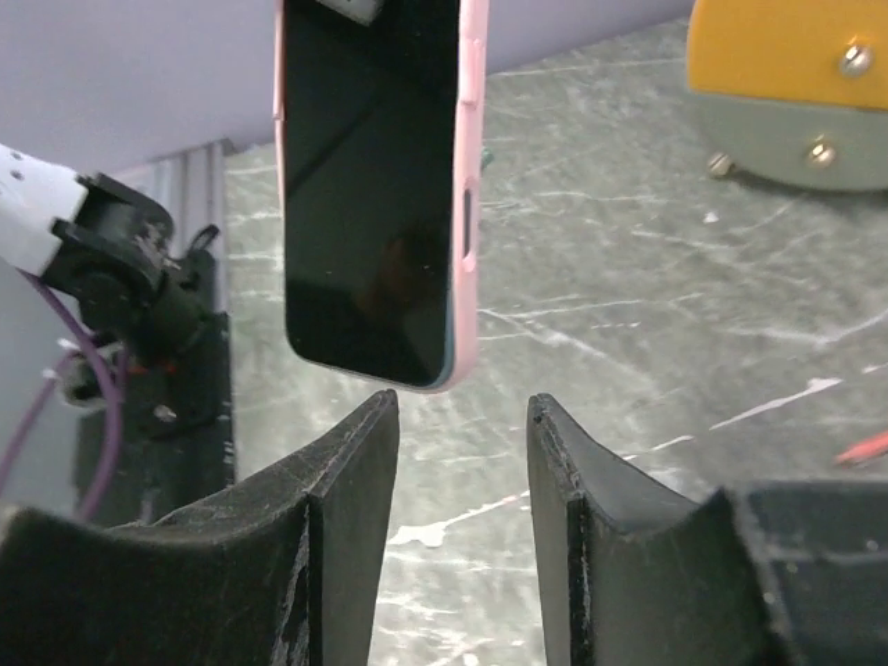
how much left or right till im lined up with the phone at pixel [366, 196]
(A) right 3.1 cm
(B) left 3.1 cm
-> (B) left 3.1 cm
